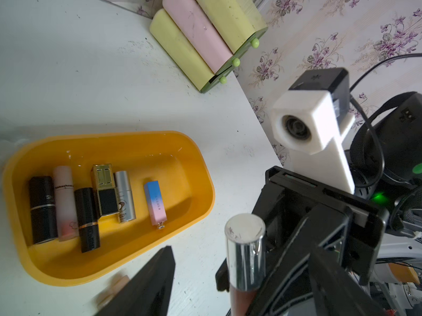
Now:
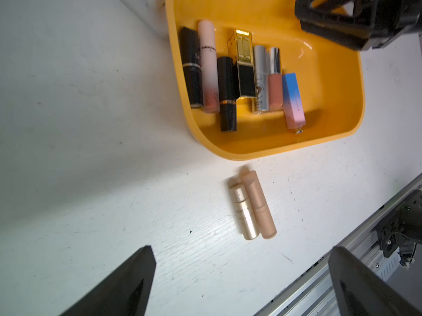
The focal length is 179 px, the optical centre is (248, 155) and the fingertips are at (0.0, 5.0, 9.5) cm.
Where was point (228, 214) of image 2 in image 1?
out of view
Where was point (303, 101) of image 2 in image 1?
[165, 199]
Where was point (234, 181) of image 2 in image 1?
[104, 295]
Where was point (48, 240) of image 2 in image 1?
out of view
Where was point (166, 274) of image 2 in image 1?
out of view
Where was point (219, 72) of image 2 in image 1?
[78, 202]
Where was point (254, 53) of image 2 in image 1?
[116, 177]
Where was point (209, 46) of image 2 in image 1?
[64, 185]
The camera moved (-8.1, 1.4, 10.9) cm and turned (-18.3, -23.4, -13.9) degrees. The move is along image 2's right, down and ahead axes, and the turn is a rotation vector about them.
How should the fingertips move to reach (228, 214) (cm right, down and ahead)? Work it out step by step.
Same point in image 1: out of view, so can't triangulate
Estimated depth: about 22.1 cm
Right of the camera: about -2.5 cm
Down from the camera: about 6.8 cm
Offset = (right, down, depth) - fingertips = (-2.5, 6.8, 22.1) - (0.0, 5.0, 9.5) = (-2.5, 1.8, 12.6) cm
Would the fingertips close on that exact spot? no
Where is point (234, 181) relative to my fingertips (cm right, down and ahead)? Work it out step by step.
Same point in image 1: (104, 295)
Lens distortion: small
Without the rotation = (104, 295) rotated by (18.3, 23.4, 13.9) degrees = (195, 184)
Shift in x = 195 - 234 = -39 px
Pixels from centre = 195 - 248 = -53 px
Depth = (focal length * move right - pixels from centre * move ahead) / shift = (179 * (-8.1) - (-53) * 10.9) / (-39) = (-1449.9 - (-577.7)) / (-39) = -872.2 / (-39) = 22.4 cm
Right of the camera: about -1.7 cm
Down from the camera: about 3.0 cm
Offset = (right, down, depth) - fingertips = (-1.7, 3.0, 22.4) - (0.0, 5.0, 9.5) = (-1.7, -2.0, 12.9) cm
Would the fingertips close on that exact spot? no
